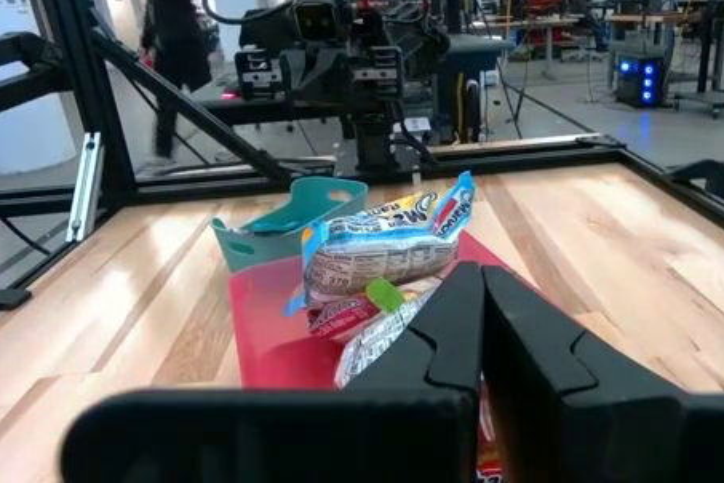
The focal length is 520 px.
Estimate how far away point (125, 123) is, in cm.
71.2
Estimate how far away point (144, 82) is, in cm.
67.7
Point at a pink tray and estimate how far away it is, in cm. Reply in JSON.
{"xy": [285, 360], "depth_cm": 38.4}
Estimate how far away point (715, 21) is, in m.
4.429
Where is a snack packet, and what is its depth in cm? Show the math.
Location: (392, 242)
Endpoints: (304, 273), (469, 216)
Span in the image = sqrt((469 - 304)^2 + (273 - 216)^2) = 175 px
Actual span: about 11.5 cm
Distance from the camera = focal length * actual span / span in the image = 520 * 11.5 / 175 = 34.2 cm
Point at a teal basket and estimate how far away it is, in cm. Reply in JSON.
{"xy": [261, 242], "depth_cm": 46.0}
